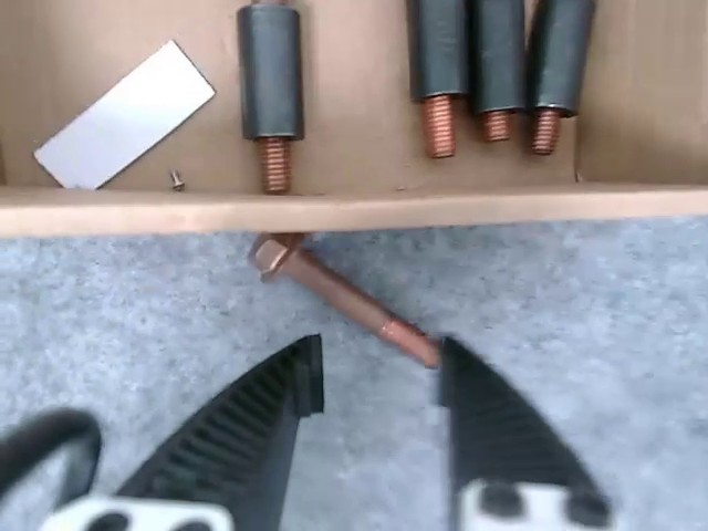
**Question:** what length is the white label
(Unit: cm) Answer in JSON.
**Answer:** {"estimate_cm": 5.1}

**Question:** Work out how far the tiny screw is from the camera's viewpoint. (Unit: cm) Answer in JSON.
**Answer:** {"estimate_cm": 14.8}

